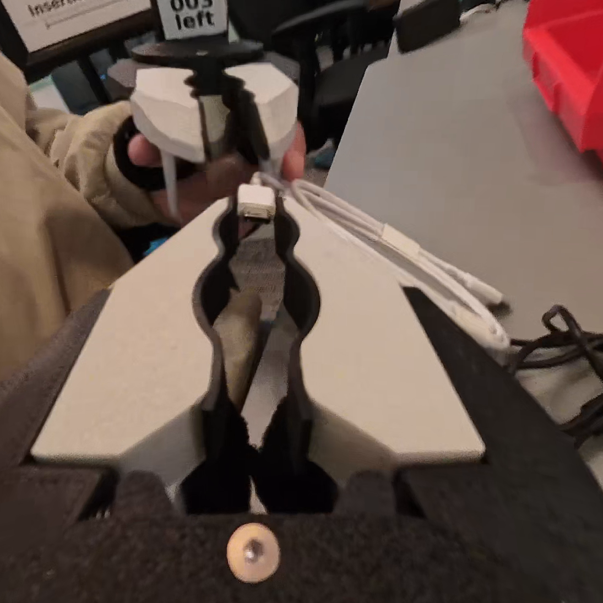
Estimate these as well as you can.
When the spot at [358, 324] and the white plug at [255, 202] are compared by camera distance, the farther is the white plug at [255, 202].
Of the spot at [411, 305] and the spot at [56, 401], the more distant from the viewpoint is the spot at [411, 305].
Of the spot at [39, 117] and the spot at [395, 244], the more distant from the viewpoint is the spot at [39, 117].
The depth of the spot at [539, 31] is 37.4 centimeters.
In camera coordinates, the spot at [511, 238] has a depth of 27.1 centimeters.
The spot at [358, 324] lies at a distance from the white plug at [255, 202] of about 6.1 centimeters.
